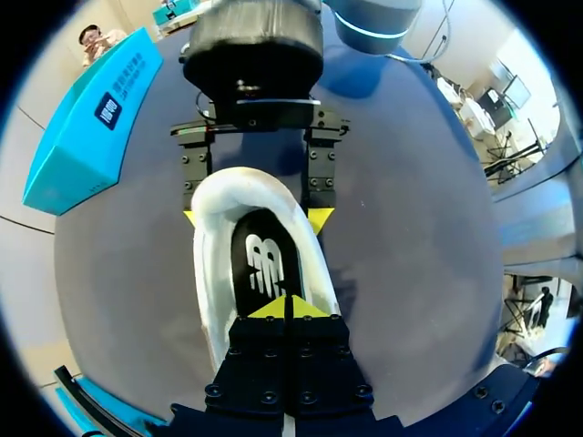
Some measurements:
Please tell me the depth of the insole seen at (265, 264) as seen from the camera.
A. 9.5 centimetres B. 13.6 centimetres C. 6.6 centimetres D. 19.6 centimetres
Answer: B
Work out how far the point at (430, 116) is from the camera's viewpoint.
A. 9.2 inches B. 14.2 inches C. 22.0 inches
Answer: A
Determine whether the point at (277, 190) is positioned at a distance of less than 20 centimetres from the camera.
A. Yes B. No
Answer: A
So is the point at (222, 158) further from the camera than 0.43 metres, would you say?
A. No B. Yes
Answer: A
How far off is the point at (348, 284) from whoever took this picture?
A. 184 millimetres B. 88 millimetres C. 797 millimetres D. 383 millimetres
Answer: A
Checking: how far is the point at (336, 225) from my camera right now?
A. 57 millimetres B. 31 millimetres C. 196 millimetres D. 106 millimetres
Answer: C
